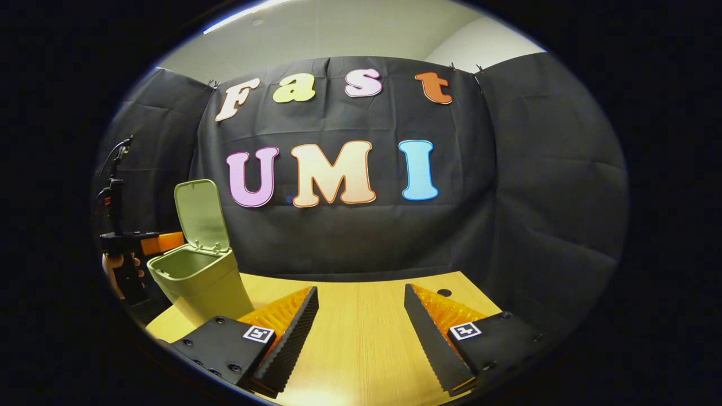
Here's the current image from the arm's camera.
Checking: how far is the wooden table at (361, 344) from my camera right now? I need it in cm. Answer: 39.8 cm
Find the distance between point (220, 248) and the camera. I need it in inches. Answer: 14.6 in
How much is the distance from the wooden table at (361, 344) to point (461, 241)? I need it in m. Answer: 0.742 m
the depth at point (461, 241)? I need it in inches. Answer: 33.4 in
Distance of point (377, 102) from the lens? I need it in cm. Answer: 72.7 cm
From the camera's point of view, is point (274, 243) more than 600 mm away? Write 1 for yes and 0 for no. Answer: 1
